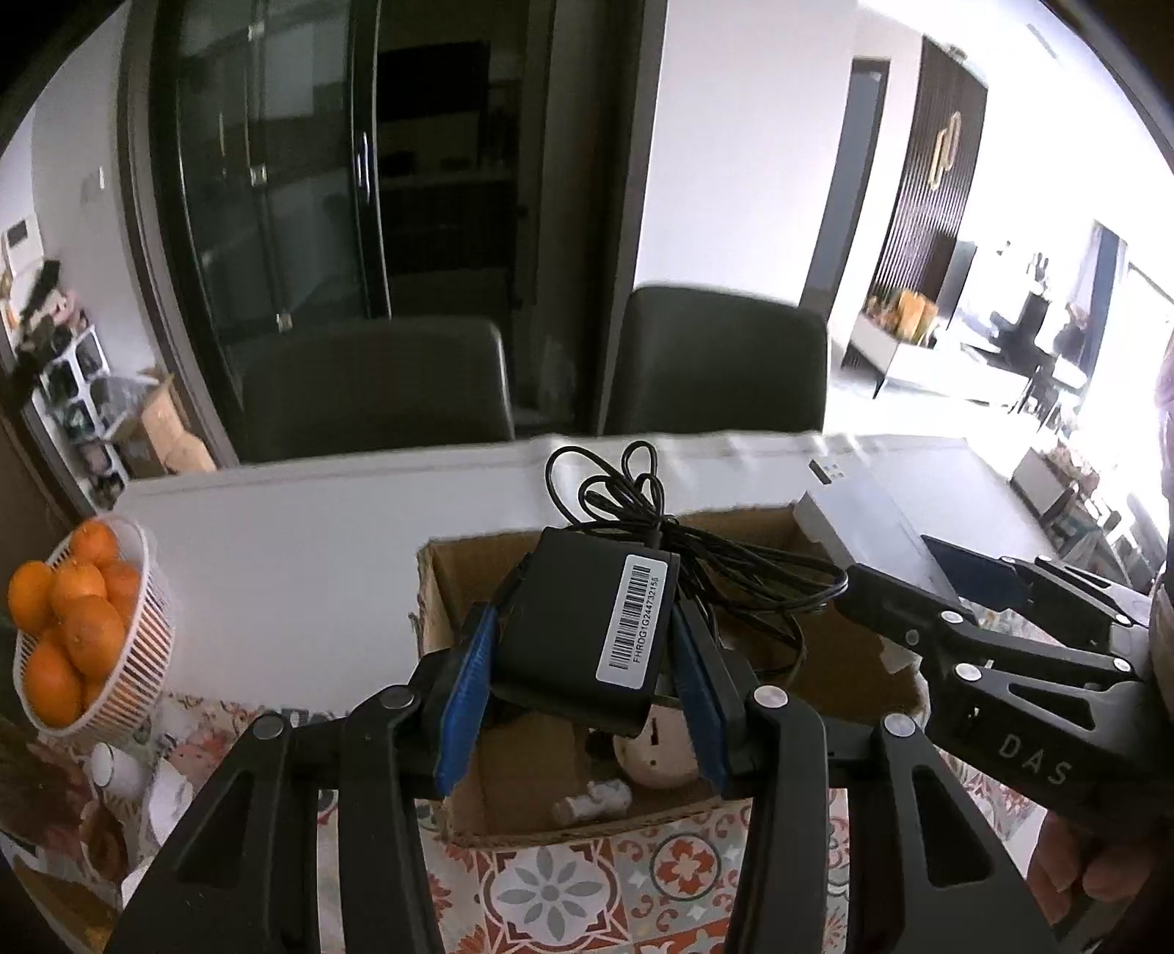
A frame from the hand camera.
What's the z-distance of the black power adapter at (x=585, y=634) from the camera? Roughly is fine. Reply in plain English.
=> I'd say 11 centimetres.
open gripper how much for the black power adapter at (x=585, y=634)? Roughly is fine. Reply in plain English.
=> About 4 centimetres across.
